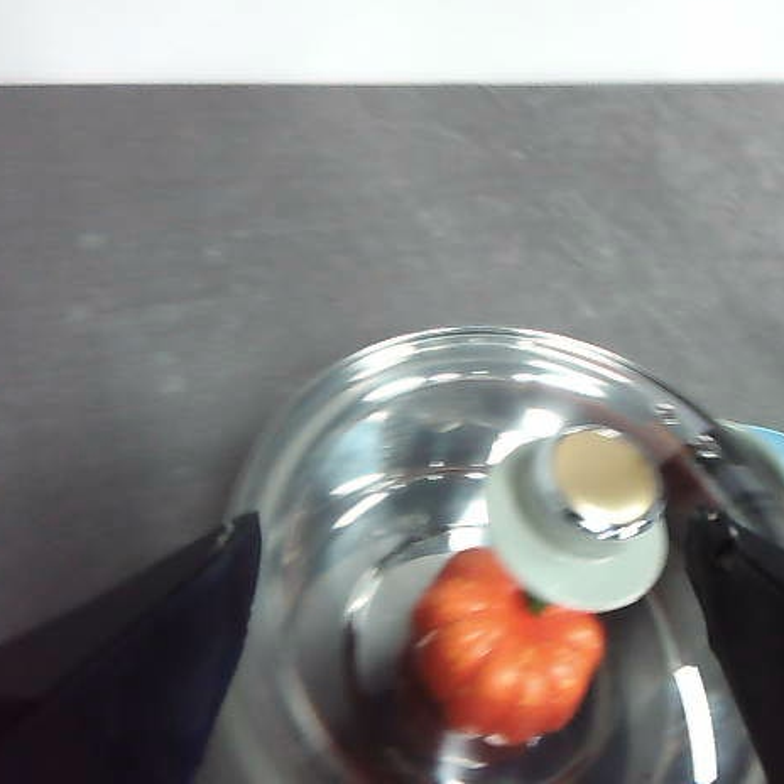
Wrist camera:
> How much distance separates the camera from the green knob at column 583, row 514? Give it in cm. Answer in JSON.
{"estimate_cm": 25}
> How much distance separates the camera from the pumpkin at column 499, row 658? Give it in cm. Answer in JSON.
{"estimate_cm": 30}
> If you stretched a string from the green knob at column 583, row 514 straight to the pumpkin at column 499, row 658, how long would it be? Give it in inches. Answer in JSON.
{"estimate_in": 3}
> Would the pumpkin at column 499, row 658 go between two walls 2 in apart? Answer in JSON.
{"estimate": false}
